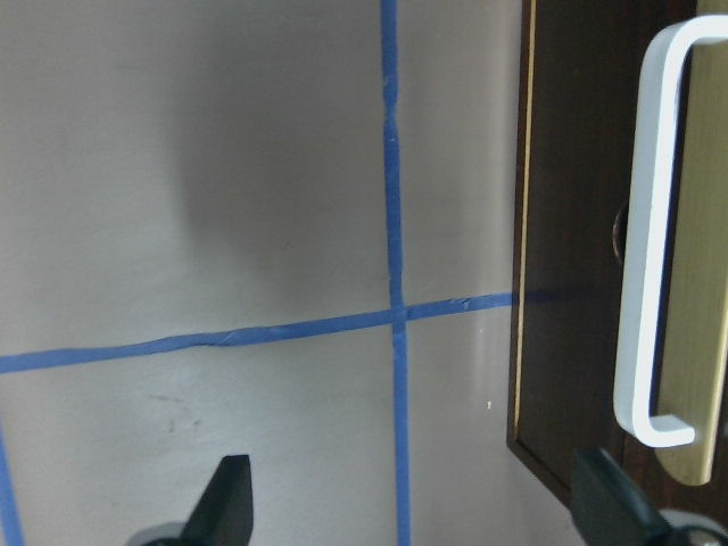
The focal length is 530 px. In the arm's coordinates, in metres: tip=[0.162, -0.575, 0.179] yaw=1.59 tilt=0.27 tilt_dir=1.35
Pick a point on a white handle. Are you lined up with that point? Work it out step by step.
White handle: at (663, 431)
Going straight down, the gripper lands at: (312, 317)
Offset right in the picture ≈ 0.120 m
Offset up in the picture ≈ -0.019 m
Picture right, in the arm's axes = (cos(yaw), sin(yaw)) = (cos(1.59), sin(1.59)) = (-0.019, 1.000)
Picture up, in the arm's axes = (-sin(yaw), cos(yaw)) = (-1.000, -0.019)
Move = offset right · picture right + offset up · picture up = 0.120 · (-0.019, 1.000) + (-0.019) · (-1.000, -0.019) = (0.017, 0.120) m
Goal = tip + move = (0.162, -0.575) + (0.017, 0.120) = (0.179, -0.455) m
Distance to move = √(0.017² + 0.120²) = 0.121 m
Lined up (within 0.02 m)? 0.121 ≥ 0.02, so no
